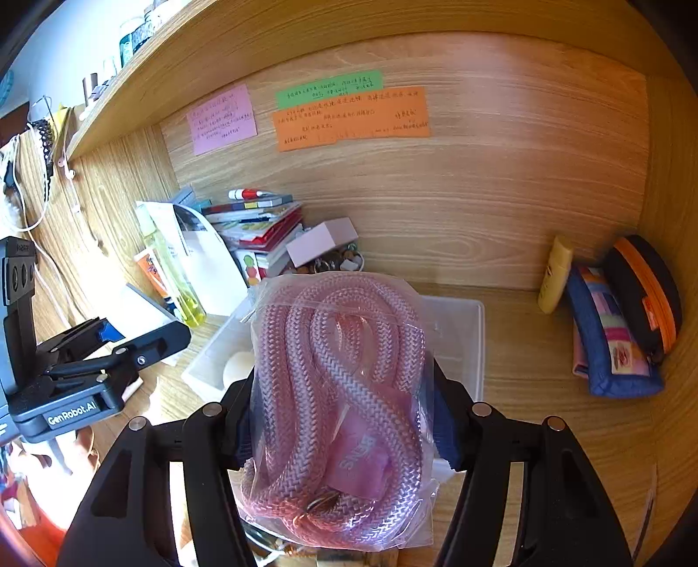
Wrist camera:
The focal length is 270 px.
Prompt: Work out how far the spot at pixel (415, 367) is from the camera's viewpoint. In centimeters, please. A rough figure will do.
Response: 10 cm.

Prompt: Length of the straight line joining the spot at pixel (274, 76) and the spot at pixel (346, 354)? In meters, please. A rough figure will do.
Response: 0.37 m.

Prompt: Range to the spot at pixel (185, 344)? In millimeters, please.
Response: 146 mm.

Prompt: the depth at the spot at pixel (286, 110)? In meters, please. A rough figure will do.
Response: 0.30 m.

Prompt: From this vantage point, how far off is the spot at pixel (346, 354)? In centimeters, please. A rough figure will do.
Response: 10 cm.

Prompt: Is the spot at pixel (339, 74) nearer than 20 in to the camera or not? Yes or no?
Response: Yes.

